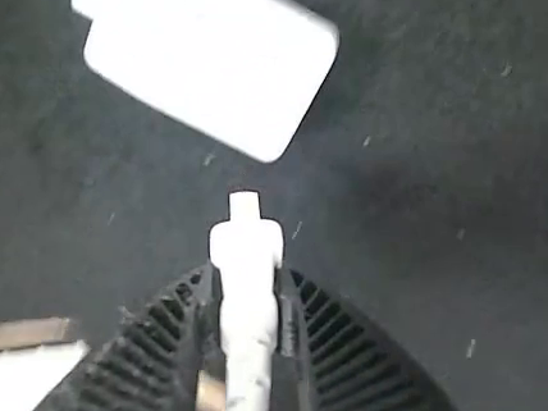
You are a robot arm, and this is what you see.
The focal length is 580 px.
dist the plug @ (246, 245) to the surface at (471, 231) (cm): 7.0
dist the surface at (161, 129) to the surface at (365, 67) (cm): 5.5
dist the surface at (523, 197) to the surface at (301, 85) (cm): 6.9
